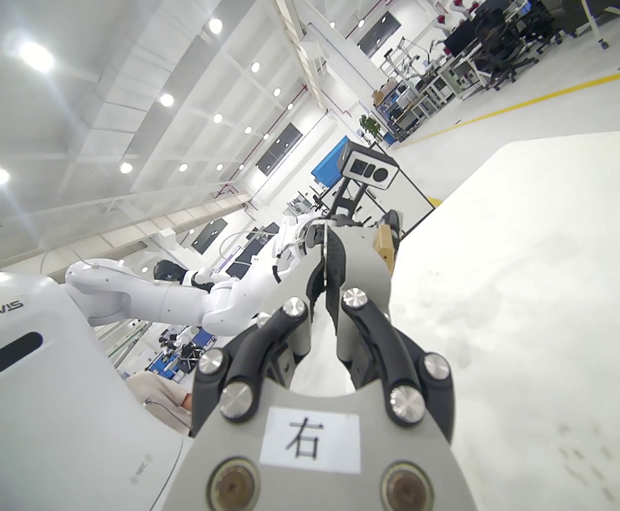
- distance from camera to pixel x=126, y=130: 3.06 m
- pixel x=245, y=88 z-depth: 4.39 m
- depth to pixel x=223, y=54: 3.46 m
- which nearer pixel x=478, y=378 or pixel x=328, y=131: Pixel x=478, y=378
- depth at pixel x=197, y=245: 5.70 m
- pixel x=549, y=158 depth estimate: 0.38 m
- point-to-point distance pixel x=126, y=130–pixel x=197, y=245: 3.12 m
